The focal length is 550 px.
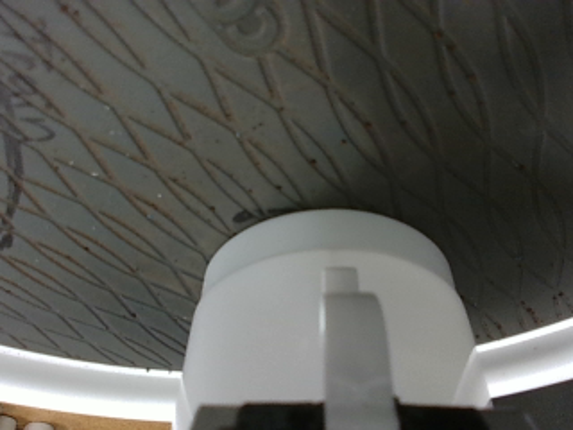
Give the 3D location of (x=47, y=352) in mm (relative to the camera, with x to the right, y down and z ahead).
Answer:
(-75, 42, 167)

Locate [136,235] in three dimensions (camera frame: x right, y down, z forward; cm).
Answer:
(-3.7, 0.5, 12.7)

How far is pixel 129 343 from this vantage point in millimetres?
164

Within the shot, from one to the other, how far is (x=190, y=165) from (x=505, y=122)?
6.1 cm

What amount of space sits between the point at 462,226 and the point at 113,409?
0.123 m

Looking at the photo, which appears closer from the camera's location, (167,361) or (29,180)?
(29,180)

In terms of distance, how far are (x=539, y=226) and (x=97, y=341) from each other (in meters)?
0.125

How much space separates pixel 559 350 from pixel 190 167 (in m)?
0.117

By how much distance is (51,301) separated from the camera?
0.147 meters

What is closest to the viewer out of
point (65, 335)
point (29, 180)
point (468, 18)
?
point (468, 18)

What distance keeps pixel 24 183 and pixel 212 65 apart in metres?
0.050

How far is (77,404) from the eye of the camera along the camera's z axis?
0.561ft

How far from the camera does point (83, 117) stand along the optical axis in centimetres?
10.0

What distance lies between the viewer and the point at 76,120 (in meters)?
0.101

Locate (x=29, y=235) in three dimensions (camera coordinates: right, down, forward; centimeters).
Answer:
(-6.1, 0.5, 12.6)

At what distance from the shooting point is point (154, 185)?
0.375 ft

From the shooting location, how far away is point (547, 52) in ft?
0.299

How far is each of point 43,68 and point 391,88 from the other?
0.194 feet

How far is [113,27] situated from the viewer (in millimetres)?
87

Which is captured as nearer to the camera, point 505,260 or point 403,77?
point 403,77

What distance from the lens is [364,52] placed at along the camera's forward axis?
0.091 metres

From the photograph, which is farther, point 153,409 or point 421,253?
point 153,409

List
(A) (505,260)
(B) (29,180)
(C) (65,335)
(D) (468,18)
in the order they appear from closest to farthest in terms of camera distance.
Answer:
(D) (468,18) < (B) (29,180) < (A) (505,260) < (C) (65,335)
